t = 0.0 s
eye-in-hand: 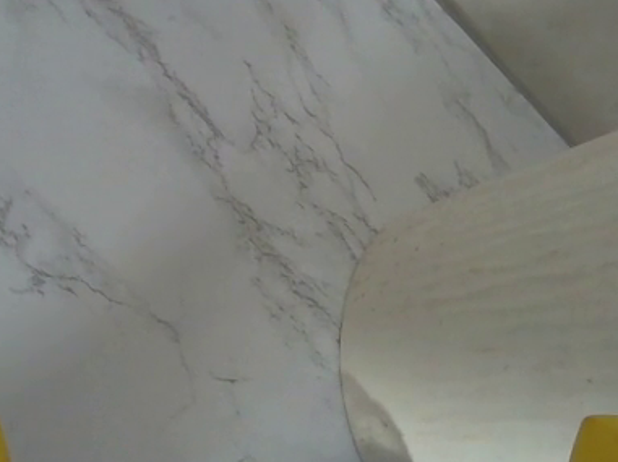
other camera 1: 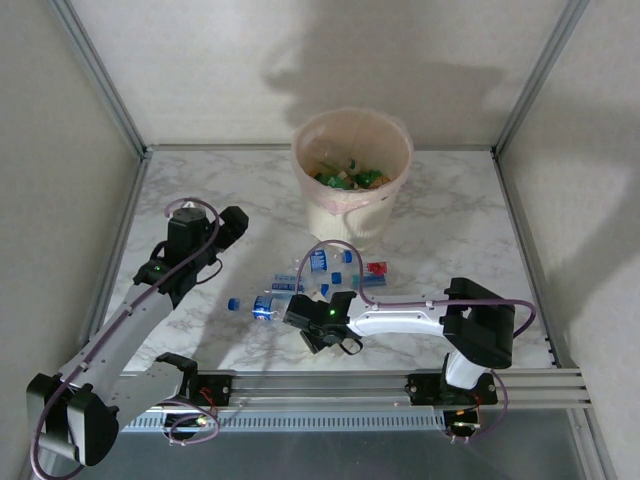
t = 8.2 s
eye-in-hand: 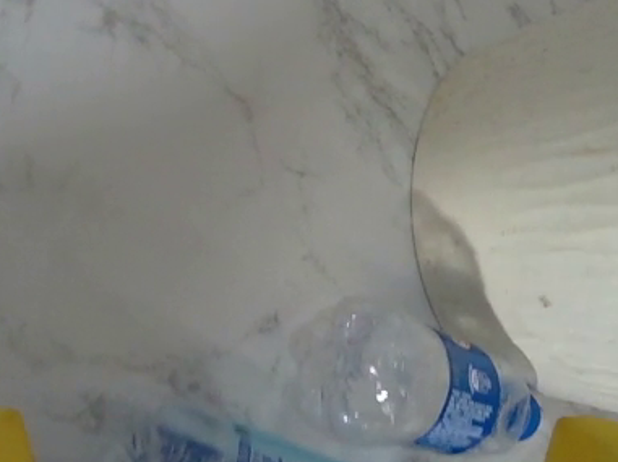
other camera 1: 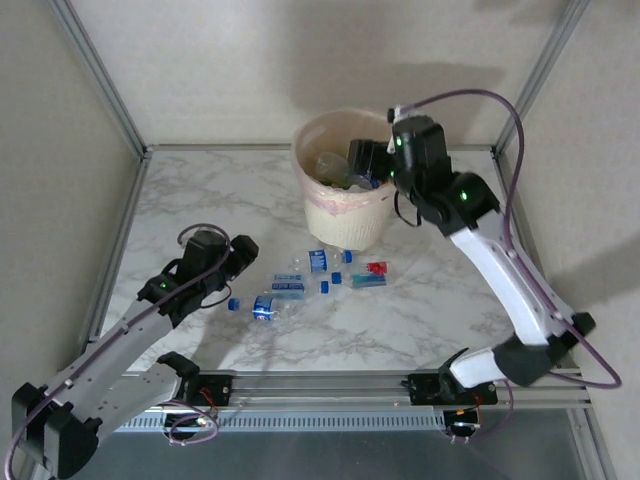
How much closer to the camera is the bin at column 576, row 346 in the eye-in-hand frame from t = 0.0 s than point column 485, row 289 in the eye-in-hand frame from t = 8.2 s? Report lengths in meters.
0.061 m
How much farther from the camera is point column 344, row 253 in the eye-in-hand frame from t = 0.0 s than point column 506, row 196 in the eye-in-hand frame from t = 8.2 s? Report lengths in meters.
0.093 m
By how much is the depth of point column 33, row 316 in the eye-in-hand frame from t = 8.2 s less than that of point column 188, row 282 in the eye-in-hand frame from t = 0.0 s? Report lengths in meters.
0.094 m
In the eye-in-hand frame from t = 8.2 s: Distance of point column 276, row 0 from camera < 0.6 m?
Yes
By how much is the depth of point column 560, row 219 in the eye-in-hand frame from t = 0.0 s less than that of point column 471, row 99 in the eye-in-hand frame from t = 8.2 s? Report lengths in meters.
0.048 m
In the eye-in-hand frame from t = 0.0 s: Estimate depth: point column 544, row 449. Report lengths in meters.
0.268 m
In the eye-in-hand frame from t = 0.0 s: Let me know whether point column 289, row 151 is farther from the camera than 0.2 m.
Yes
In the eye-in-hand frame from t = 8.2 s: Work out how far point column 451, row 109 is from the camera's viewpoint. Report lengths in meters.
0.340 m
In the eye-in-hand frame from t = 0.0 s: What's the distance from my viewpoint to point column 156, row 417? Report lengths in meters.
0.283 m
